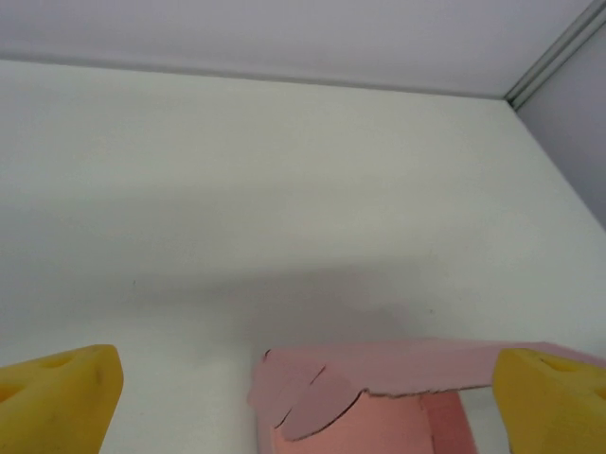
The z-distance from the camera to the point at (112, 96) is 38.7 cm.
When the point at (492, 338) and the point at (239, 356) are compared by distance to the camera, the closer is the point at (239, 356).
In camera coordinates, the point at (361, 250) has a depth of 38.4 cm.
